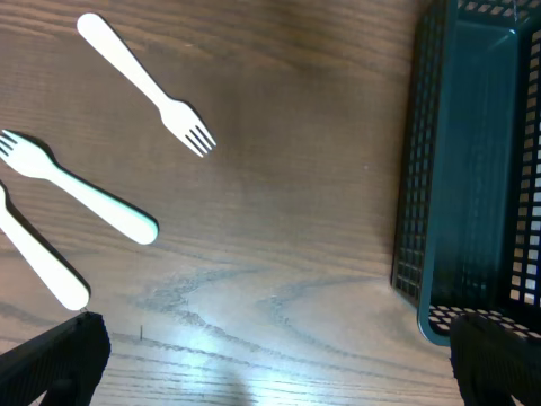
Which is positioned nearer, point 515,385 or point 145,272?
point 515,385

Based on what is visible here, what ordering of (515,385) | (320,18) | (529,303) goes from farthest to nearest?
(320,18) > (529,303) > (515,385)

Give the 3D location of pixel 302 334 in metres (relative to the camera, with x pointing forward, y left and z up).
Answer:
(0.325, -0.029, -0.117)

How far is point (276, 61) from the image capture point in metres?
0.332

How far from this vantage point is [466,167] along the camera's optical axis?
1.110 feet

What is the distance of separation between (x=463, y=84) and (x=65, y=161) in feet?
1.206

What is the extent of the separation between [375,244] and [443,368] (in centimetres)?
13.1

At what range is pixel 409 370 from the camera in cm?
33.0

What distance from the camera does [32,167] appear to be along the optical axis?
30.8 centimetres

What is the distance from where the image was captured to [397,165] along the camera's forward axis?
33.6cm

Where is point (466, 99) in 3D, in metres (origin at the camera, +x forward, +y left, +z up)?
(0.341, -0.184, 0.097)

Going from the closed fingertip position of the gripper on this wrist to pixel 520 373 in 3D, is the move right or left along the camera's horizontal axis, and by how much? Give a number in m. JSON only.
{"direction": "right", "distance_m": 0.046}

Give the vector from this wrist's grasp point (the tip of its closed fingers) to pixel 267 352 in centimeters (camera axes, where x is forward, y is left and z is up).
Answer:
(22.7, 0.2, -9.8)

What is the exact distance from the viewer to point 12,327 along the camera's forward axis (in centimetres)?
30.8

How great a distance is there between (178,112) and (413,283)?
0.788ft

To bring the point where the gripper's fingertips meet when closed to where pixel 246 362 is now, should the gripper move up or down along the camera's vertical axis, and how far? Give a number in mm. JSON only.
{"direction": "down", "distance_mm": 106}

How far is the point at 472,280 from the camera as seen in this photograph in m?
0.335

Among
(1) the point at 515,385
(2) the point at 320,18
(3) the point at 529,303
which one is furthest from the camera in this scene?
(2) the point at 320,18

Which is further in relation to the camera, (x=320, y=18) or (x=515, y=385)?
(x=320, y=18)

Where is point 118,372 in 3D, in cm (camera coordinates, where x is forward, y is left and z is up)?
(31.3, 13.0, -14.6)

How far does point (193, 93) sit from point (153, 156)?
6.6cm

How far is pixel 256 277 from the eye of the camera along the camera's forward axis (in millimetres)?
324

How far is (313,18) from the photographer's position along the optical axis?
335mm

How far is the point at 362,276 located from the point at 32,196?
296 mm

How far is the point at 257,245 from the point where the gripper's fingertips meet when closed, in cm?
23.0

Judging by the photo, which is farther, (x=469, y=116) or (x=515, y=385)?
(x=469, y=116)
